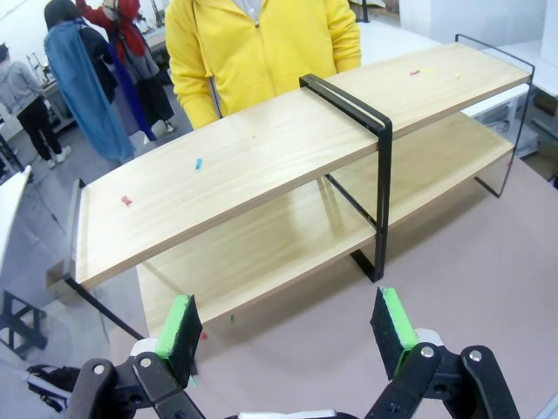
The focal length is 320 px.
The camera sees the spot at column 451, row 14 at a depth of 1429 millimetres.
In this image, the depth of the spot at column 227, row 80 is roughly 585 millimetres.
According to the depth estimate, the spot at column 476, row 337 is 478 millimetres from the camera.
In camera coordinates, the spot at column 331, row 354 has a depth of 529 millimetres.
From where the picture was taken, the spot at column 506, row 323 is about 474 millimetres away.
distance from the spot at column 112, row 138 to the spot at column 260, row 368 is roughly 2455 millimetres
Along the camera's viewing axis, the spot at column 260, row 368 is 536 millimetres out.
